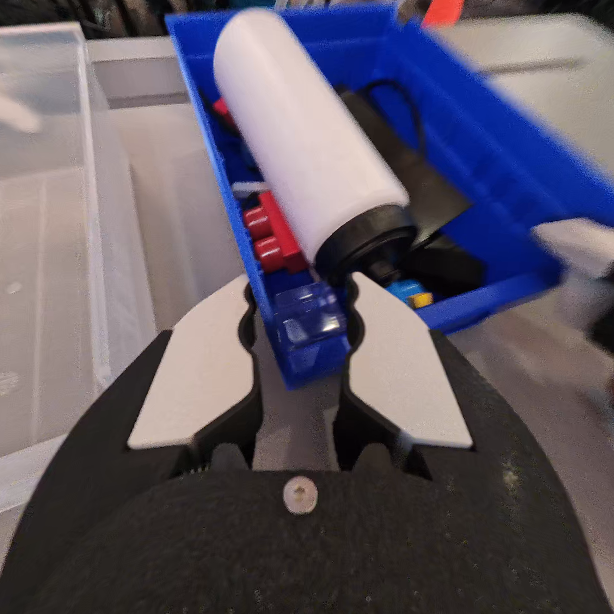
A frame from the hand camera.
* **the spot at [519, 62] observed depth (inches):** 17.6
* **the spot at [400, 183] observed depth (inches):** 8.8
* **the spot at [228, 1] observed depth (inches):** 57.8
